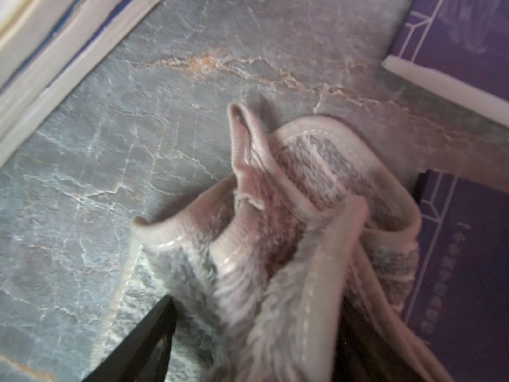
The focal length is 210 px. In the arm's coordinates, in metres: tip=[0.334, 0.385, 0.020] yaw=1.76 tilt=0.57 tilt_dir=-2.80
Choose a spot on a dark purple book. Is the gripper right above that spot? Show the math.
Dark purple book: at (478, 51)
Where the gripper would land: (253, 301)
Error right in the image: about 0.099 m
Error up in the image: about 0.106 m
Image right, in the arm's axes = (cos(yaw), sin(yaw)) = (cos(1.76), sin(1.76)) = (-0.188, 0.982)
Image up, in the arm's axes = (-sin(yaw), cos(yaw)) = (-0.982, -0.188)
Move = error right * image right + error up * image up = 0.099 * (-0.188, 0.982) + 0.106 * (-0.982, -0.188) = (-0.123, 0.077) m
New position = tip + move = (0.334, 0.385) + (-0.123, 0.077) = (0.211, 0.462) m
Distance to move = sqrt((-0.123)^2 + 0.077^2) = 0.145 m
Lined up (within 0.02 m)? 0.145 >= 0.02, so no
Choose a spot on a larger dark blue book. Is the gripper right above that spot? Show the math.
Larger dark blue book: at (482, 308)
Where the gripper would land: (253, 301)
Error right in the image: about 0.097 m
Error up in the image: about 0.005 m (measured parallel to the ground, though from here the point appears below the landing spot)
Image right, in the arm's axes = (cos(yaw), sin(yaw)) = (cos(1.76), sin(1.76)) = (-0.188, 0.982)
Image up, in the arm's axes = (-sin(yaw), cos(yaw)) = (-0.982, -0.188)
Move = error right * image right + error up * image up = 0.097 * (-0.188, 0.982) + 0.005 * (-0.982, -0.188) = (-0.023, 0.094) m
New position = tip + move = (0.334, 0.385) + (-0.023, 0.094) = (0.311, 0.479) m
Distance to move = sqrt((-0.023)^2 + 0.094^2) = 0.097 m
Lined up (within 0.02 m)? 0.097 >= 0.02, so no
